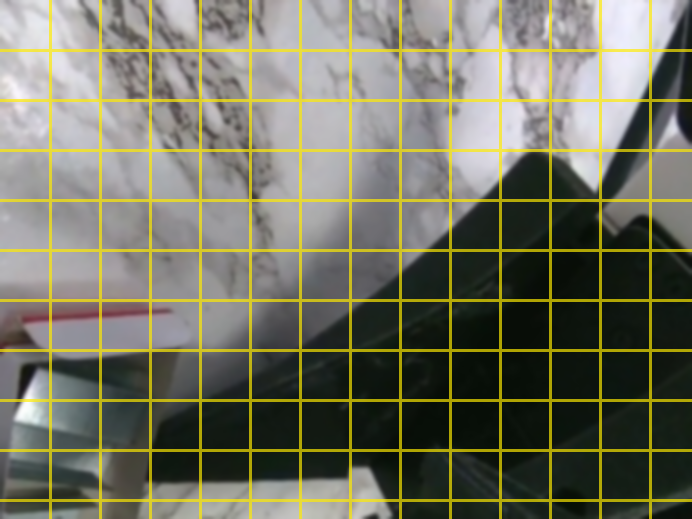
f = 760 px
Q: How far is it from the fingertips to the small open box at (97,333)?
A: 33 millimeters
